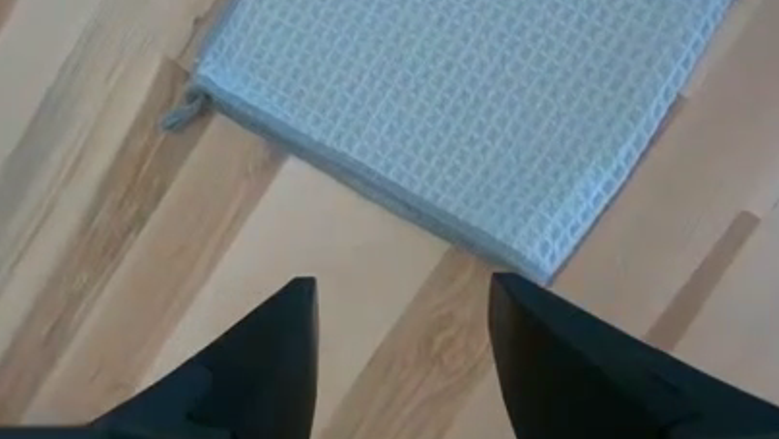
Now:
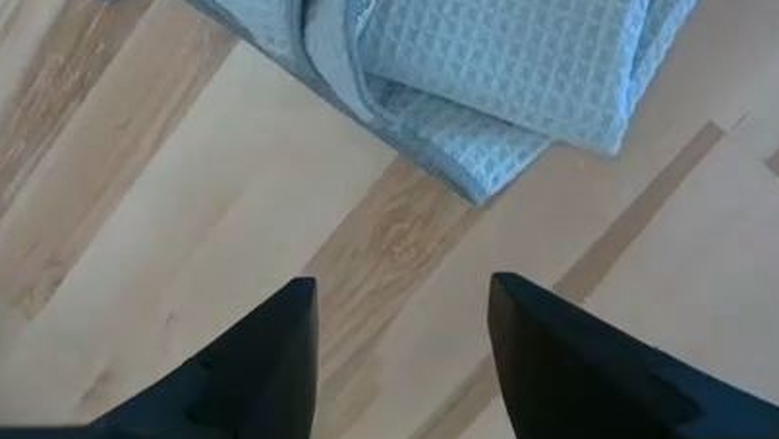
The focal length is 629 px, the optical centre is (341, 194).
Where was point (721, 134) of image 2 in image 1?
[757, 221]
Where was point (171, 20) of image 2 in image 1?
[220, 150]
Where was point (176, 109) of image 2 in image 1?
[227, 234]
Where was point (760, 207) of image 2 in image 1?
out of view
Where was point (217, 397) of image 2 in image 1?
on the gripper
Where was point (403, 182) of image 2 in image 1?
[447, 288]
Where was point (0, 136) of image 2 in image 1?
[67, 269]
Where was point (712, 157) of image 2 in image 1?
[750, 245]
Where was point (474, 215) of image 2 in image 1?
hidden
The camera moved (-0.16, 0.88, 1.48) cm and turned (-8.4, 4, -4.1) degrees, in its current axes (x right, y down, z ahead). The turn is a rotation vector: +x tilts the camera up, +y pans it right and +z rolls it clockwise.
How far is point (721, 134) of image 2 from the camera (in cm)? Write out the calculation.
Match in image 1: (757, 221)
Lens distortion: small
Corrected for the turn = (757, 221) rotated by (8.4, -4, 4.1) degrees = (697, 156)
Disparity in x = 697 - 721 = -24 px
Pixels from centre = 697 - 341 = 356 px
Depth = (focal length · move right - pixels from centre · move ahead) / disparity = (629 · (-0.16) - 356 · 1.48) / (-24) = (-100.64 - 526.88) / (-24) = -627.52 / (-24) = 26.1 cm
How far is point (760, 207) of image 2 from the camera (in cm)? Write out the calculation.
Match in image 1: out of view, so can't triangulate
Depth ≈ 26.0 cm
